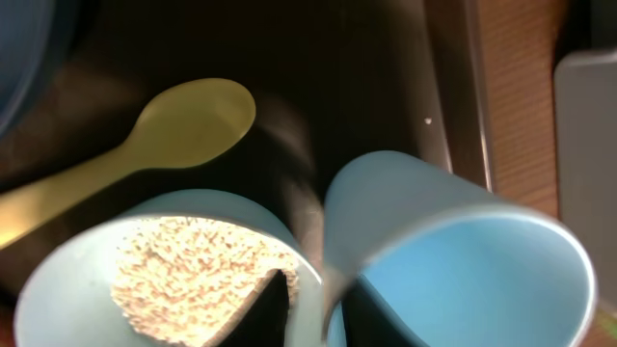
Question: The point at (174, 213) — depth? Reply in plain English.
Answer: The depth of the point at (174, 213) is 0.127 m.

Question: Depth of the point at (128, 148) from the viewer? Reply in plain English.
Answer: From the viewpoint of this photo, the point at (128, 148) is 0.130 m away.

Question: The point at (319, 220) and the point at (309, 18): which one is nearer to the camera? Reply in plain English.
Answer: Between the point at (319, 220) and the point at (309, 18), the one more in the foreground is the point at (309, 18).

